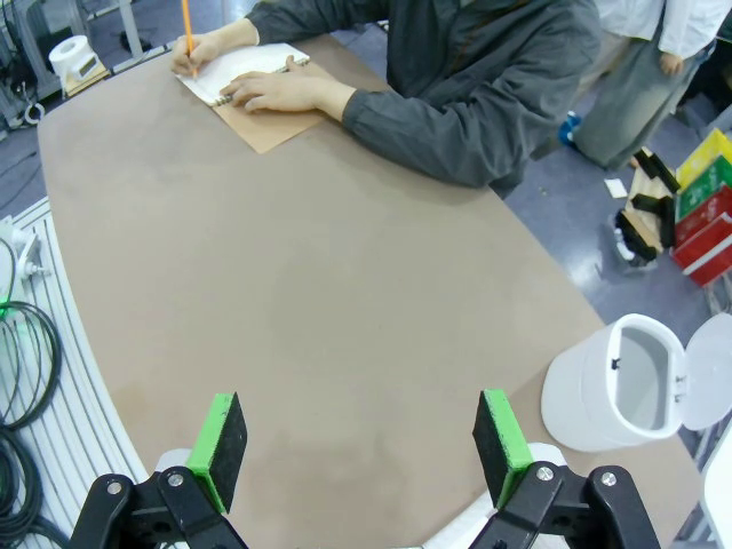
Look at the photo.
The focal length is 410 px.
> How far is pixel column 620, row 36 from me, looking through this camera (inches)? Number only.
47.4
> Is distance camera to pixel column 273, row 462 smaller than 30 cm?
No
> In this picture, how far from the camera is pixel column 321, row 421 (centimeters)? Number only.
43.3
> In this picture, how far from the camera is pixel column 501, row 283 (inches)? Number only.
21.0
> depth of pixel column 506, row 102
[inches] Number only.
20.0
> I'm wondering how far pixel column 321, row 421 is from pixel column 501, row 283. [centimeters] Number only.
29.1
